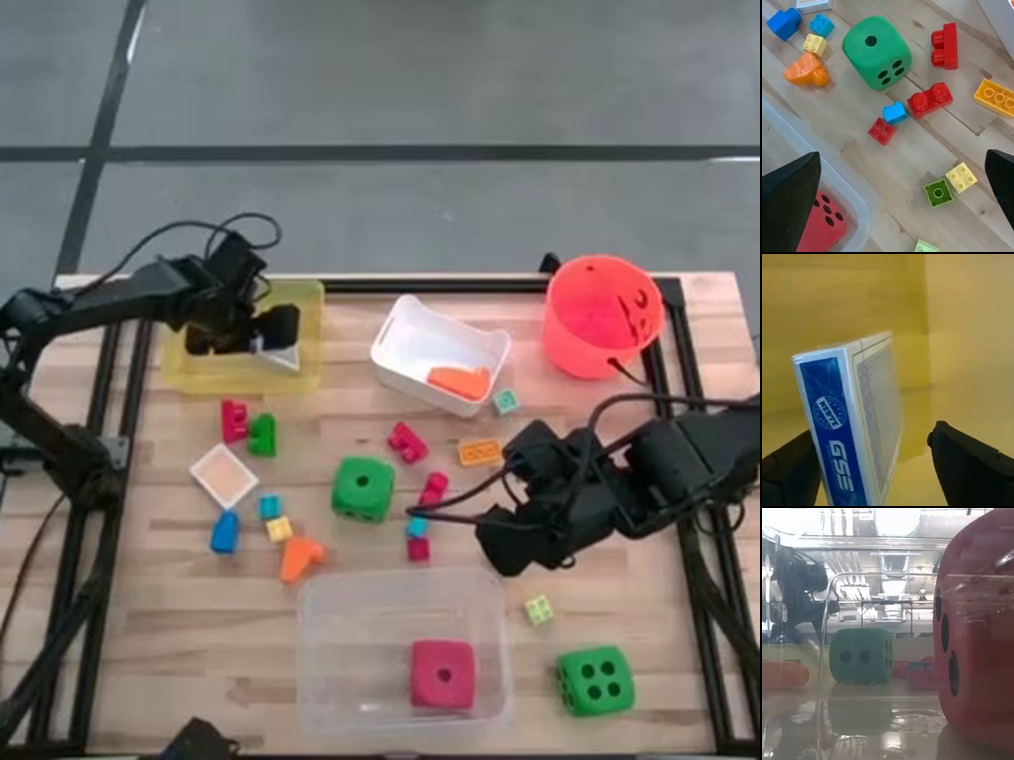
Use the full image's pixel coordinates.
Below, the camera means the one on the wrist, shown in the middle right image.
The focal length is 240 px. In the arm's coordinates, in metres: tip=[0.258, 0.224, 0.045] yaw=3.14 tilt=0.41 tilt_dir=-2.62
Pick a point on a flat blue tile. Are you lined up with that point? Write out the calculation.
Flat blue tile: at (850, 441)
Where the gripper would land: (841, 407)
Error right in the picture: about -0.022 m (measured in the arm's xy plane; from this camera angle, the point appears right of the landing spot)
Error up in the picture: about 0.008 m (measured in the arm's xy plane; from this camera angle, the point appears below the landing spot)
Picture right, in the arm's axes = (cos(yaw), sin(yaw)) = (cos(3.14), sin(3.14)) = (-1.000, 0.002)
Picture up, in the arm's axes = (-sin(yaw), cos(yaw)) = (-0.002, -1.000)
Move = error right * picture right + error up * picture up = -0.022 * (-1.000, 0.002) + 0.008 * (-0.002, -1.000) = (0.022, -0.008) m
Target = tip + move = (0.258, 0.224) + (0.022, -0.008) = (0.280, 0.216) m
Distance to move = sqrt(0.022^2 + (-0.008)^2) = 0.023 m
Lined up (within 0.02 m)? 0.023 >= 0.02, so no
